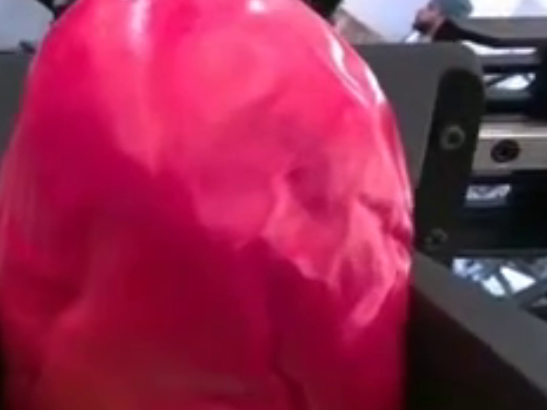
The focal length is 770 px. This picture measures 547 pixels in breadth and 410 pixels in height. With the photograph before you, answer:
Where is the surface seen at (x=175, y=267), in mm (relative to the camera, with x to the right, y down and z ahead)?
(-10, 6, 75)

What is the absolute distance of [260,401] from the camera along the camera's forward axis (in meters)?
0.081

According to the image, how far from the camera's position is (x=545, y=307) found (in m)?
0.644

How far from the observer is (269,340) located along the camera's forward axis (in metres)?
0.079

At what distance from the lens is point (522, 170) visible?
19.9 cm

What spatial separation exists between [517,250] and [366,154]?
0.412ft

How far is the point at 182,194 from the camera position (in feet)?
0.242

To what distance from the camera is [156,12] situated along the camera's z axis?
0.261 feet

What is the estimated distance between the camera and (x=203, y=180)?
0.075m

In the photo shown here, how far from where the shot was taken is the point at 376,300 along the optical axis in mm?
85

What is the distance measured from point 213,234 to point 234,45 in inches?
0.79

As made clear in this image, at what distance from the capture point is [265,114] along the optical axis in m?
0.078

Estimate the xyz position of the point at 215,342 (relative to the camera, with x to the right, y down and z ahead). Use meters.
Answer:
(-0.006, 0.014, 0.078)

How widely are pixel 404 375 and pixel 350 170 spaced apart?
27 millimetres

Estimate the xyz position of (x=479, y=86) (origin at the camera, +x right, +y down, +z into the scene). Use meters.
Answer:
(0.041, -0.025, 0.165)
